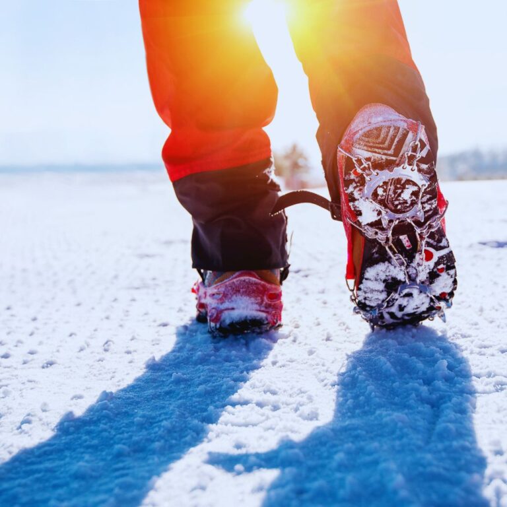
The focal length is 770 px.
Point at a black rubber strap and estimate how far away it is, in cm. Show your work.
Position in the image: (308, 199)
Endpoints: (278, 199), (340, 206)
Span in the image = √((340 - 278)² + (206 - 199)²) = 62 px
Physical span ≈ 8.1 cm
Distance = focal length × physical span / span in the image = 770 × 8.1 / 62 = 100.6 cm
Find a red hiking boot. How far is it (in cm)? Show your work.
Position in the image: (393, 220)
Endpoints: (377, 105), (407, 321)
Span in the image = √((407 - 377)² + (321 - 105)²) = 218 px
Physical span ≈ 24.8 cm
Distance = focal length × physical span / span in the image = 770 × 24.8 / 218 = 87.6 cm
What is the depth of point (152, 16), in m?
1.032
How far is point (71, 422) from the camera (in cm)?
75.6
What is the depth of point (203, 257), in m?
1.072
